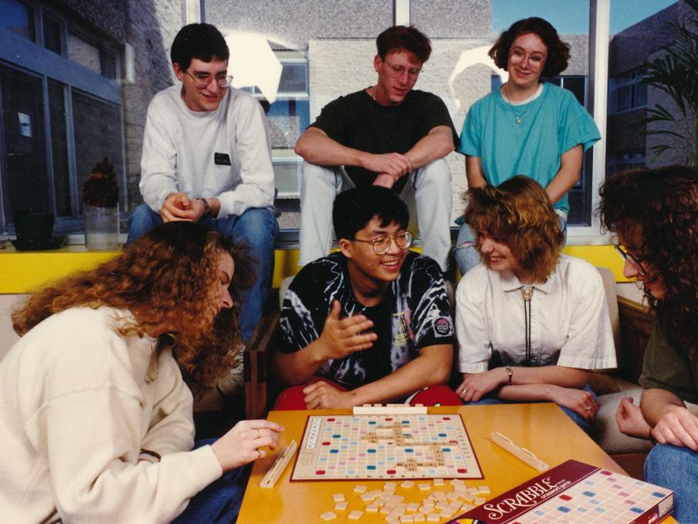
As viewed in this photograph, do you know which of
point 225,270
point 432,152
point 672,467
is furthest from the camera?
point 432,152

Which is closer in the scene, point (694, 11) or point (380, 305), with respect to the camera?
point (380, 305)

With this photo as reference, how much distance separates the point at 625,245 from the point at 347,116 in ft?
5.78

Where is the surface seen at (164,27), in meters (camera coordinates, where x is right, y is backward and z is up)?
(-1.11, -3.73, 1.41)

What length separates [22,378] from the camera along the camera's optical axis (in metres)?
1.17

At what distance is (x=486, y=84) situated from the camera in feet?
12.6

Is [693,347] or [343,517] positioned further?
[693,347]

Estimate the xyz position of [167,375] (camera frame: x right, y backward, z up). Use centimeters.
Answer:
(-47, -160, -29)

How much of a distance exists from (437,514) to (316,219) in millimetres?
1865

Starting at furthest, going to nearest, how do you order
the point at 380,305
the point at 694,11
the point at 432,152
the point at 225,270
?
the point at 694,11
the point at 432,152
the point at 380,305
the point at 225,270

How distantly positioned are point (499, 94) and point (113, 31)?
2.40m

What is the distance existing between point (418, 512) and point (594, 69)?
3368mm

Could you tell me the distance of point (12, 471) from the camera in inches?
47.2

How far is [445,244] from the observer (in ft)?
9.34

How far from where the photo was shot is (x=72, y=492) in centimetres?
112

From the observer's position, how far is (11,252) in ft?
10.6

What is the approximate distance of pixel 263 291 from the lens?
2.68 metres

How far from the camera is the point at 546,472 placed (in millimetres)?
1173

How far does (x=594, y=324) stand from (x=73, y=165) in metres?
3.12

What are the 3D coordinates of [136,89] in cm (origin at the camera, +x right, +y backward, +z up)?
(-130, -379, 106)

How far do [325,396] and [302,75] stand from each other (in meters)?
2.53

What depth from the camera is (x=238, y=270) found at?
1.69 meters

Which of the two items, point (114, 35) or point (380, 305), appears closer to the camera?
point (380, 305)
